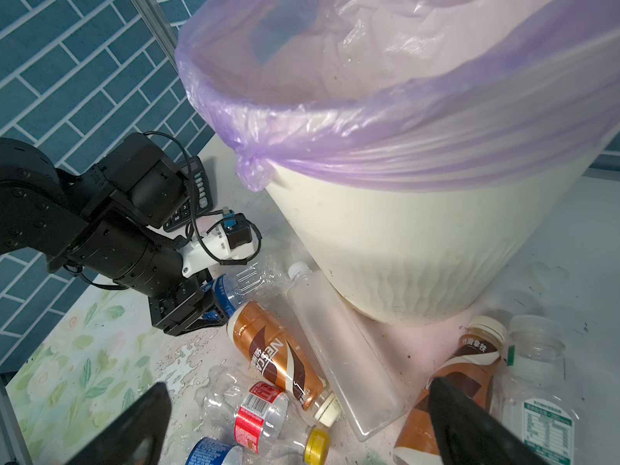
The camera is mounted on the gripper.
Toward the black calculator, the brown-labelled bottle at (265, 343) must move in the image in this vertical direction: up.
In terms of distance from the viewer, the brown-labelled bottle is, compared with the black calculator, closer.
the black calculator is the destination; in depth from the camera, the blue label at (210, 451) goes farther
